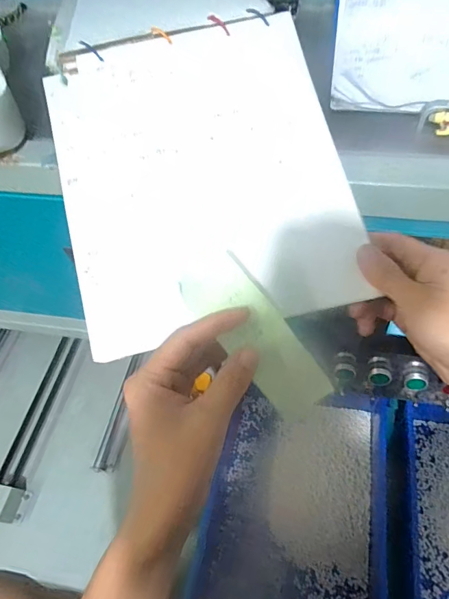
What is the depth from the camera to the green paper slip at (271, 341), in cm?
27.3
